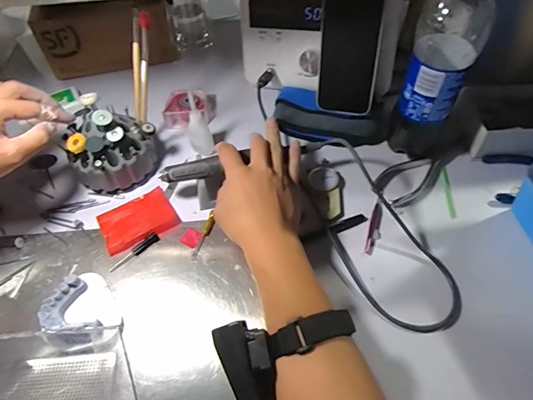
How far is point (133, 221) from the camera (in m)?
0.47
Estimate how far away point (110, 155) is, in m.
0.46
